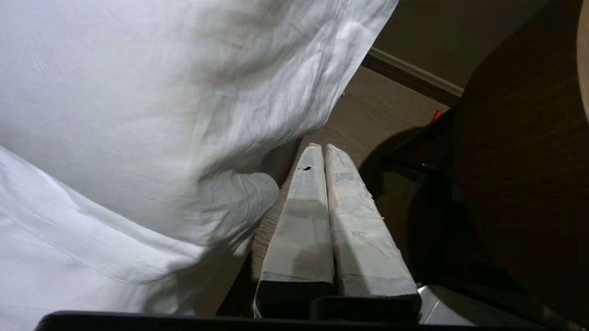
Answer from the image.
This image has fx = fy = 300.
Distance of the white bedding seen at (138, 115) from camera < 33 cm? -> yes
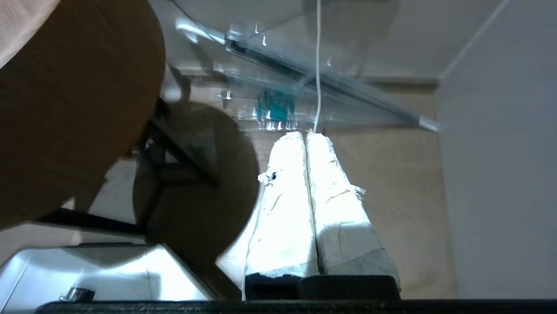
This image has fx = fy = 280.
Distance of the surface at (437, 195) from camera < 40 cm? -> no
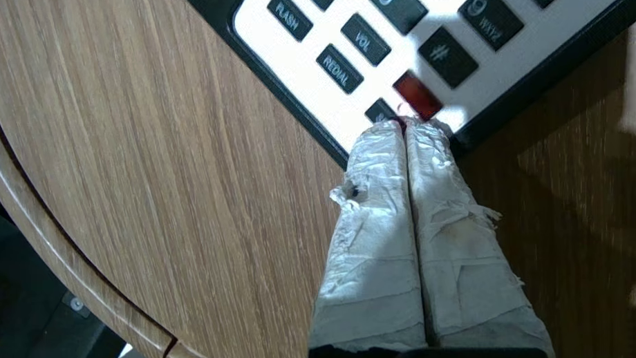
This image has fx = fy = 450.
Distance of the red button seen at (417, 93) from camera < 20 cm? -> yes
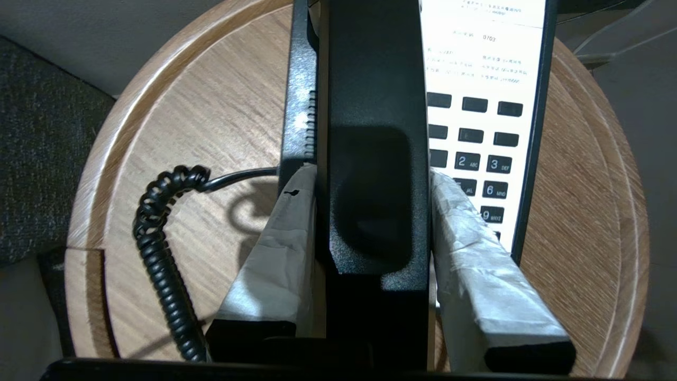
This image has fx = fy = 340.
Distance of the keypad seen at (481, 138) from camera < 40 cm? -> yes
